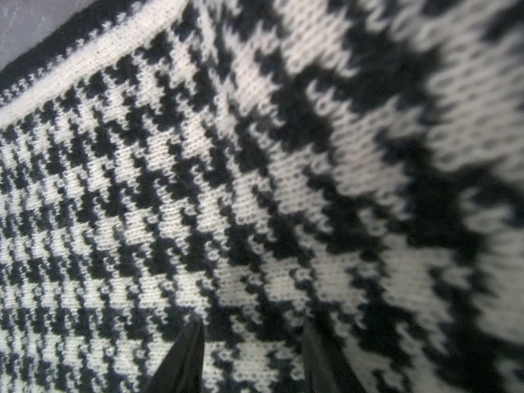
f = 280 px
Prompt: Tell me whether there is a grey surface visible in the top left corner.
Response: Yes, a small patch

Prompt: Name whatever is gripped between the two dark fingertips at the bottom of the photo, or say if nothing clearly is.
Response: Nothing clearly gripped

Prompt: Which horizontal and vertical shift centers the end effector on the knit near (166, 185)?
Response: Left by 0.037 m / up by 0.033 m.

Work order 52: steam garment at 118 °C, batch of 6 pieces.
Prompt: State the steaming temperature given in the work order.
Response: 118 °C

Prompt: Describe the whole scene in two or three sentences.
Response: A black and white knitted fabric with a houndstooth-like pattern fills nearly the whole view, seen close up and blurry toward the right. A plain white band and a dark edge run along its upper left side, with a bit of grey surface in the corner. Two dark gripper fingertips poke in at the bottom.

